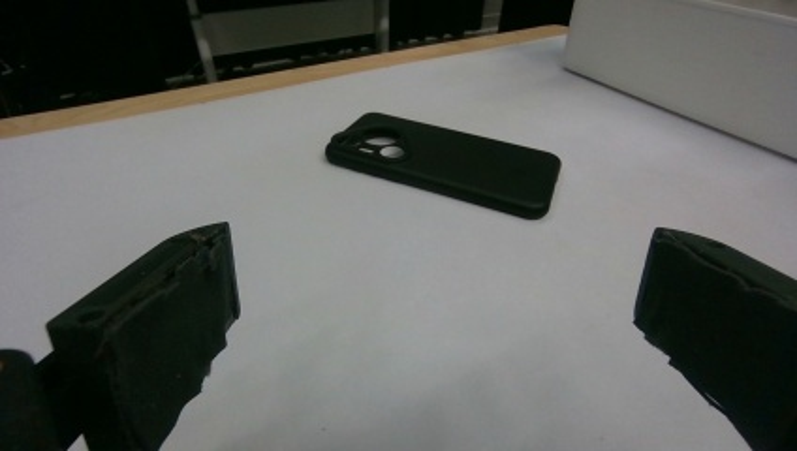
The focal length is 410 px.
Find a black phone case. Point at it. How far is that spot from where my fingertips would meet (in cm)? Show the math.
Where the fingertips would meet: at (433, 252), depth ≈ 11.4 cm
Black phone case: at (452, 164), depth ≈ 29.0 cm
Ahead = object depth − fingertip depth = 29.0 − 11.4 = 17.6 cm
Right of the fingertips ≈ 2.8 cm
Down from the fingertips ≈ -5.1 cm
Total distance = √(ahead² + right² + down²) = √(17.6² + 2.8² + (-5.1)²) = 18.5 cm
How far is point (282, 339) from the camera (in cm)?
18.9
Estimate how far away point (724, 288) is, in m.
0.068
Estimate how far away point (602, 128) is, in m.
0.361
